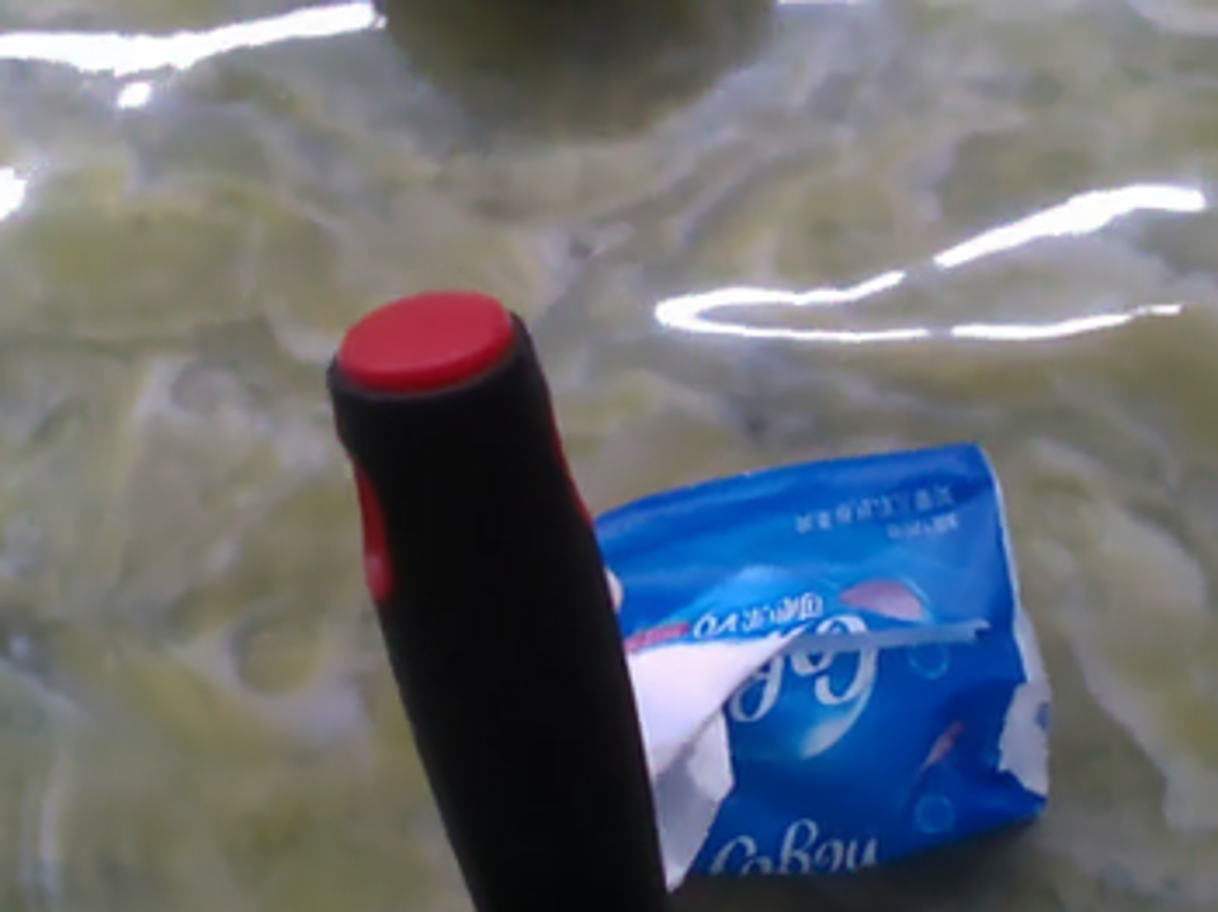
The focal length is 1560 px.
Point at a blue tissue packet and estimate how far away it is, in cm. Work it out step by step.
Position in the image: (841, 553)
Edge pixels: (788, 469), (886, 863)
Apparent span = √((886 - 788)² + (863 - 469)²) = 406 px
Actual span ≈ 10.7 cm
Depth = focal length · actual span / apparent span = 1560 · 10.7 / 406 = 41.1 cm
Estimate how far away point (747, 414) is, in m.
0.459
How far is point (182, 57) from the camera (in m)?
0.513
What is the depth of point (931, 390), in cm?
45.3
